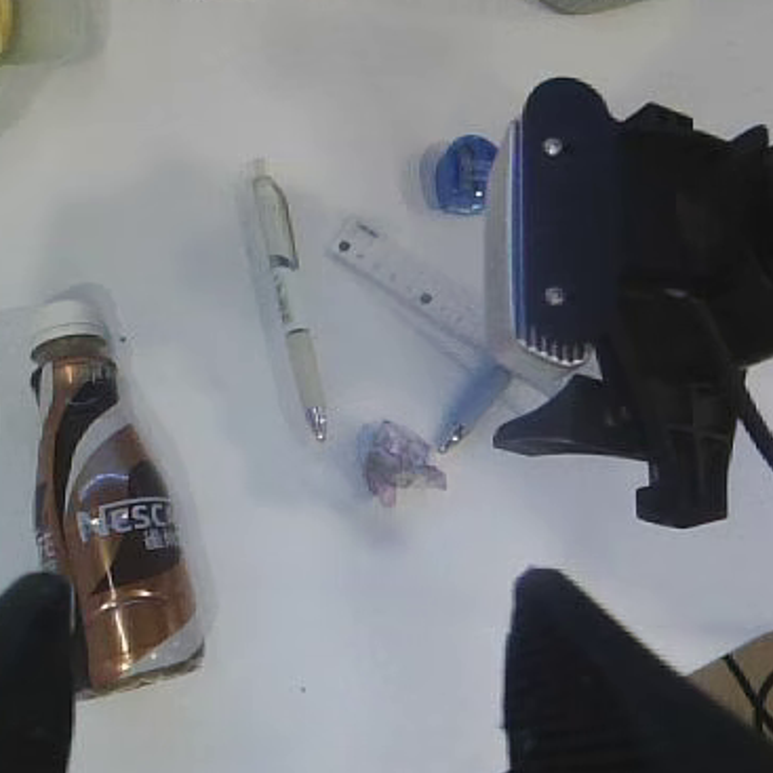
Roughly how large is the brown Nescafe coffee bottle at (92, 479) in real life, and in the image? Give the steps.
Physical span ~ 16.4 cm
Edge pixels: (48, 305), (144, 680)
Apparent span = sqrt((144 - 48)**2 + (680 - 305)**2) = 387 px
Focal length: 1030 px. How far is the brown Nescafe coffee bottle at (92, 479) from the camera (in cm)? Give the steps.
Depth = focal length * physical span / apparent span = 1030 * 16.4 / 387 = 43.6 cm
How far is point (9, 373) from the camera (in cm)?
47.5
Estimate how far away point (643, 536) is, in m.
0.526
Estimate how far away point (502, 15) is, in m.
0.605
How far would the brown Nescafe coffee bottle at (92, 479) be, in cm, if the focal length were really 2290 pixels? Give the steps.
Depth = focal length * physical span / apparent span = 2290 * 16.4 / 387 = 97.0 cm
